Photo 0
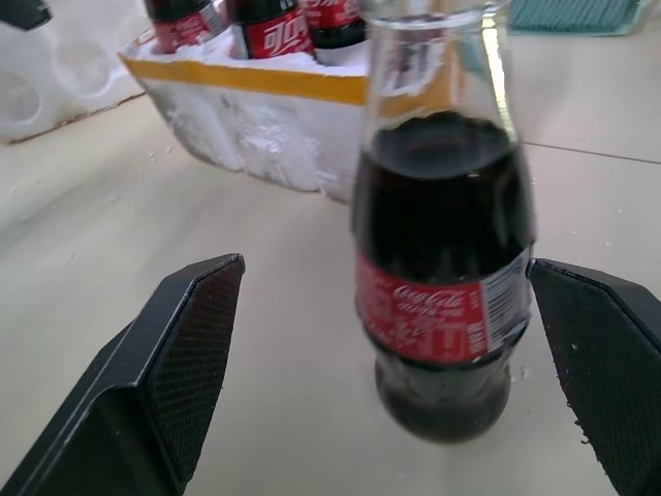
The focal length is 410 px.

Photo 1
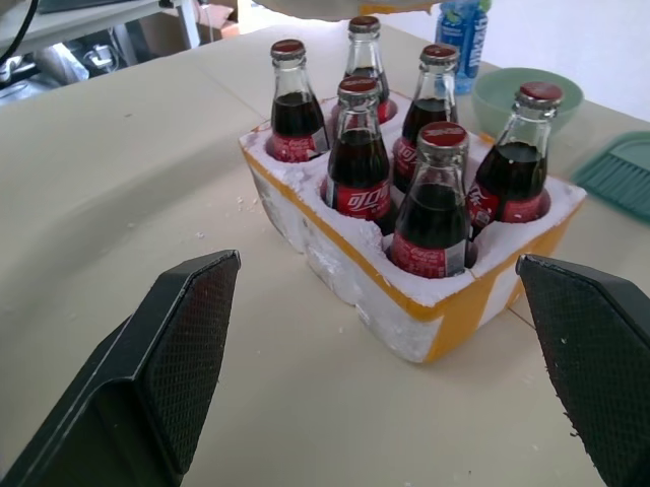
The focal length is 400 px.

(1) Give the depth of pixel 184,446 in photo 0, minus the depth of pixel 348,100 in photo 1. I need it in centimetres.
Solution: -20.0 centimetres
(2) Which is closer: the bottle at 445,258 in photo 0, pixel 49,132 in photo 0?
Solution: The bottle at 445,258 in photo 0
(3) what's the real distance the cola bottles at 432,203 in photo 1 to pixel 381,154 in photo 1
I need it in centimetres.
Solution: 7.1 centimetres
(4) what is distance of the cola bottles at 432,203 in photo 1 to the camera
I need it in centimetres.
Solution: 23.4 centimetres
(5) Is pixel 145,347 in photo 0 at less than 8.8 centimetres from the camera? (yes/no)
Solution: Yes
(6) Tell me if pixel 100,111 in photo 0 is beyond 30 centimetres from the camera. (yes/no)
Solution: Yes
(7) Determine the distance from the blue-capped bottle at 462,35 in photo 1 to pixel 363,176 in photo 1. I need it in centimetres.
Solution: 41.5 centimetres
